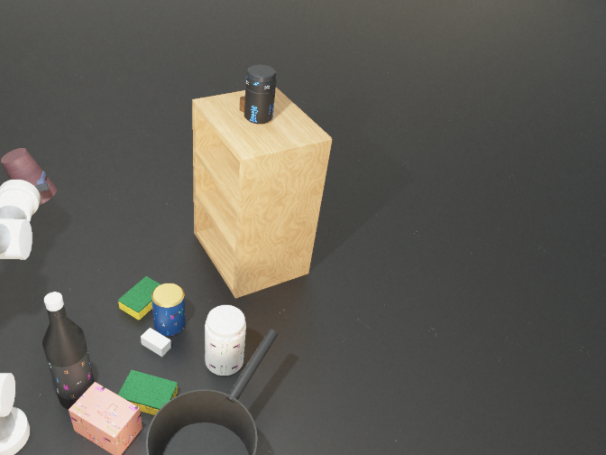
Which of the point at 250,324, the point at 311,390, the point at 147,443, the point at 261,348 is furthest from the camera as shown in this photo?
the point at 250,324

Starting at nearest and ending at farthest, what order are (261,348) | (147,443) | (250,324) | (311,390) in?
(147,443), (261,348), (311,390), (250,324)

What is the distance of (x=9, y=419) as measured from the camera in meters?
1.016

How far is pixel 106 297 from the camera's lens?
53.65 inches

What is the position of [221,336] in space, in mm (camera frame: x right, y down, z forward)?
(-170, 225, 1145)

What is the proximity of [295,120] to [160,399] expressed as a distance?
2.236ft

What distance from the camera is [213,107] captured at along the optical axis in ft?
4.241

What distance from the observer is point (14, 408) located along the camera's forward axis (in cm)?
107.4

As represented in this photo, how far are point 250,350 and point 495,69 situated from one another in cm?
205.4

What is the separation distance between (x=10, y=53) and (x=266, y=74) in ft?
5.470

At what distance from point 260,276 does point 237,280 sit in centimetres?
6.6

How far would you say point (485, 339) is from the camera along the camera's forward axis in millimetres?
1412

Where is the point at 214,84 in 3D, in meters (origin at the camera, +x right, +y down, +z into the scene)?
(-0.370, -0.594, 2.292)

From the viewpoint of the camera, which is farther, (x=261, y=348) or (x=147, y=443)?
(x=261, y=348)

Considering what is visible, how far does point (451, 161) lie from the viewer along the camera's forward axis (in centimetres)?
203.9

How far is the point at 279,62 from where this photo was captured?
2.520 meters

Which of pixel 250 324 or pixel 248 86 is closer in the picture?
pixel 248 86

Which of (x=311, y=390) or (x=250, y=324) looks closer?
(x=311, y=390)

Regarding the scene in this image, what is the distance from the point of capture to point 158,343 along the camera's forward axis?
1.243 meters

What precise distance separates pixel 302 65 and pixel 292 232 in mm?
1375

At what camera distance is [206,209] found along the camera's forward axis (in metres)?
1.436

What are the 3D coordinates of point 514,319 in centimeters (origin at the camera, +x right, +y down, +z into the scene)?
(54.7, 23.8, 147.9)

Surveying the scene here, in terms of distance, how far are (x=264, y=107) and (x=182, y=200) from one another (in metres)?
0.570
